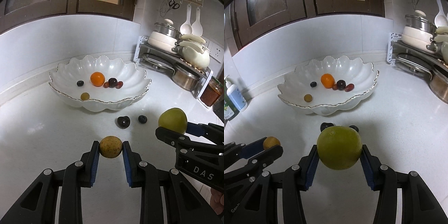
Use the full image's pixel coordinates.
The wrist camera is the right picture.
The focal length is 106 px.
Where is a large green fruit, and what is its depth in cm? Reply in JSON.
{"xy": [339, 147], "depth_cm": 9.1}
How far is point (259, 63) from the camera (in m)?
0.310
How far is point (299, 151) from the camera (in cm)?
20.4
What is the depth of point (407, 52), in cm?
41.1
